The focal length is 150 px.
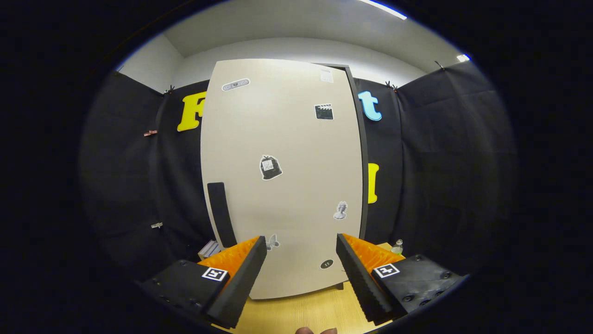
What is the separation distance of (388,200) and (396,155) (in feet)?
1.152

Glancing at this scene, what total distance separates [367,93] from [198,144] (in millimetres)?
1170

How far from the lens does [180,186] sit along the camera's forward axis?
0.715m

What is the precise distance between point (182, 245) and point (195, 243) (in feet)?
0.351

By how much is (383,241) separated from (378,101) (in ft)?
3.824

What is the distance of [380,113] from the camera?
855mm

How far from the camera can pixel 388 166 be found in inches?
34.40

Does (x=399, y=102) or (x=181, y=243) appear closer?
(x=181, y=243)

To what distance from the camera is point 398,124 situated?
2.834 feet

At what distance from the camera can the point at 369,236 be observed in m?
0.905

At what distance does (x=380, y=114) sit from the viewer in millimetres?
855

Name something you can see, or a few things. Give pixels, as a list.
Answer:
- shoe cabinet (282,176)
- small clear bottle (397,247)
- dark vertical handle (221,214)
- light wooden table (305,310)

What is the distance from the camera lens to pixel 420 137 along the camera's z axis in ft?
2.353

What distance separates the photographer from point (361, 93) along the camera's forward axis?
84.0 centimetres

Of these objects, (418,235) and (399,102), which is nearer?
(418,235)

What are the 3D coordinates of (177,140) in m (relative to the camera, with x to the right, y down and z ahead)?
(-0.786, -0.238, 0.721)

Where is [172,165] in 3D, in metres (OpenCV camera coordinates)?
(-0.798, -0.055, 0.703)
